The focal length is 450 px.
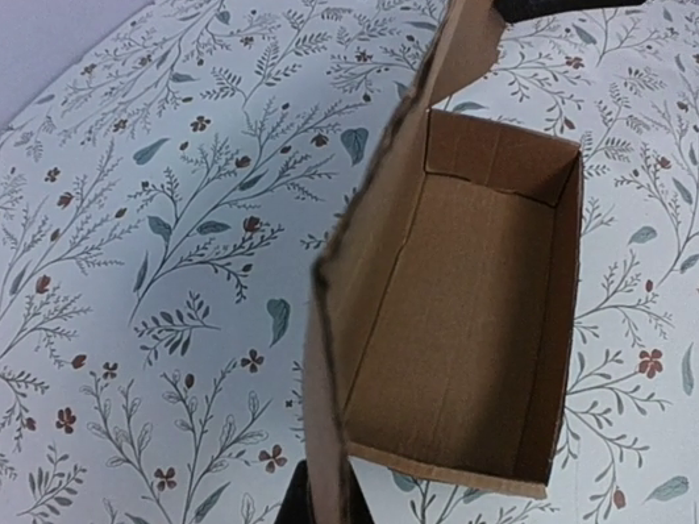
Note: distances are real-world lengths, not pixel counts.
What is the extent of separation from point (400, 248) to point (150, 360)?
16.0cm

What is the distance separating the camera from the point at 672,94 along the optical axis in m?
0.302

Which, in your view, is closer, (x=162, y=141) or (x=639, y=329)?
(x=639, y=329)

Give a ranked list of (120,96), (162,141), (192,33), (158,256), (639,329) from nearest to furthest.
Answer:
(639,329)
(158,256)
(162,141)
(120,96)
(192,33)

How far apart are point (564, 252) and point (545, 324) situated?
0.039m

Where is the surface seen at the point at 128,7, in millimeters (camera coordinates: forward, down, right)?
(420, -297, -255)

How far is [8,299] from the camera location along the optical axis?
0.270 metres

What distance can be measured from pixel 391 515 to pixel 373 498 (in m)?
0.144

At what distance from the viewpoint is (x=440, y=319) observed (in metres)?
0.232

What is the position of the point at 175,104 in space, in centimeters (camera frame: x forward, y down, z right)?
(33.9, -13.1, -14.4)

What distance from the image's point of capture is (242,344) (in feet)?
0.798

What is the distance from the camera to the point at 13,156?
0.342 metres

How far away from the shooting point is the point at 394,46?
34.5 cm

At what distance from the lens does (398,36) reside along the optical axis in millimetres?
351

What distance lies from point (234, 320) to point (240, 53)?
9.77 inches

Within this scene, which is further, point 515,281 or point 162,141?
point 162,141

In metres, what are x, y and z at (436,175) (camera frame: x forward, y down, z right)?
(0.272, -0.053, 0.054)

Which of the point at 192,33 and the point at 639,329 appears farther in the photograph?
the point at 192,33

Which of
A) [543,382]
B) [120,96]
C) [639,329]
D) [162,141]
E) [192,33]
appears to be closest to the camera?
[543,382]

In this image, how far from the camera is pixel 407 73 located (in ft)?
1.078

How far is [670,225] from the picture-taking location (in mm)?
250

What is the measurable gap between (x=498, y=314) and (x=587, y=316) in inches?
2.23

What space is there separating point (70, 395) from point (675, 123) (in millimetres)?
485
